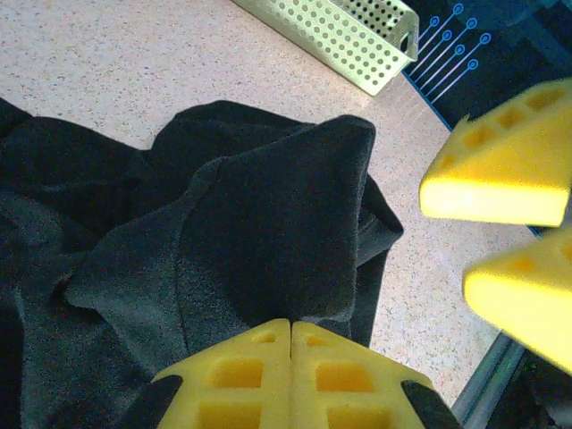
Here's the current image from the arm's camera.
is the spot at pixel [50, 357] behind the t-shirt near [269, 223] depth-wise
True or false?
true
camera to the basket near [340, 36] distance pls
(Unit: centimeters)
around 50.2 centimeters
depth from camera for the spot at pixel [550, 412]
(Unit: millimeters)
around 356 millimeters
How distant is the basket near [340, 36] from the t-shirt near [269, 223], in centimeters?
around 46.7 centimeters
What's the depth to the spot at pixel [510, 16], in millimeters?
around 558 millimeters
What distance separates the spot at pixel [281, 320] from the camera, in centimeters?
around 8.9 centimeters
